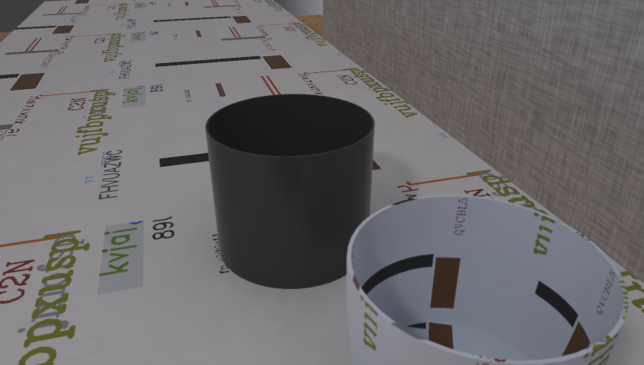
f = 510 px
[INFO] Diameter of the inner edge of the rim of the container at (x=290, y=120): 11.3 cm
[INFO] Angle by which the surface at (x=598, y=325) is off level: 87 deg
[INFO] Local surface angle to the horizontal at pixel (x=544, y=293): 85 deg
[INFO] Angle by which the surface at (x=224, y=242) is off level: 89 deg
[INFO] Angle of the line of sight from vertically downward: 62 deg
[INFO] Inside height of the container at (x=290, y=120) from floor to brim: 9.4 cm
